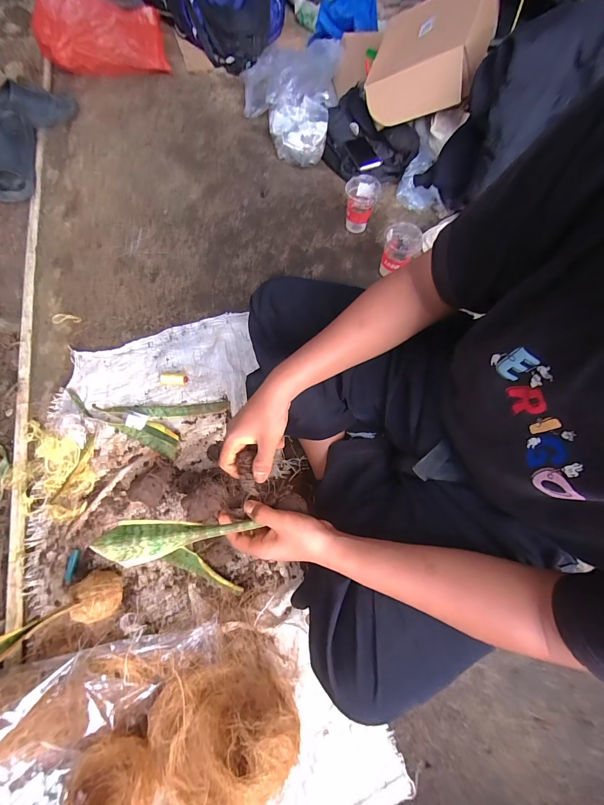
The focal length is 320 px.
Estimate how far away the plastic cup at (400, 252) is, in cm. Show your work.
Opposite edges: (395, 222), (395, 271)
True size: about 12.3 cm
Size in pixels = 271 - 222 = 49 px
Distance = focal length * true size / size in pixels = 320 * 12.3 / 49 = 80.3 cm
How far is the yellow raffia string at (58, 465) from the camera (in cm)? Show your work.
Opposite edges: (58, 433), (58, 521)
True size: about 17.4 cm
Size in pixels = 521 - 433 = 88 px
Distance = focal length * true size / size in pixels = 320 * 17.4 / 88 = 63.3 cm
